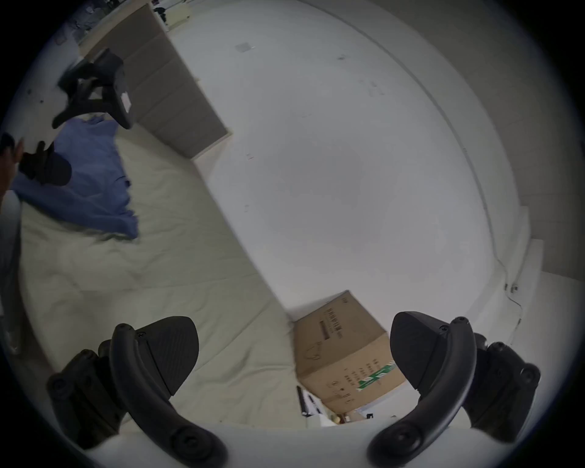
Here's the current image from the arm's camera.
**Is the spot at <208, 292> nearer to the camera than the spot at <365, 284>, or the other way round?**
the spot at <208, 292>

**Looking at this photo, what's the depth of the spot at <408, 249>? Roughly is fine. Write numbers in words.**
four feet

**Say the depth of the spot at <277, 217>. Roughly is fine. Write numbers in words.**
four feet

**I want to know how far the spot at <309, 271> is from the camera. Roughly is fine. Write numbers in words.**
four feet

**Between the spot at <293, 277> and the spot at <314, 366>, which is nearer the lens?**
the spot at <314, 366>

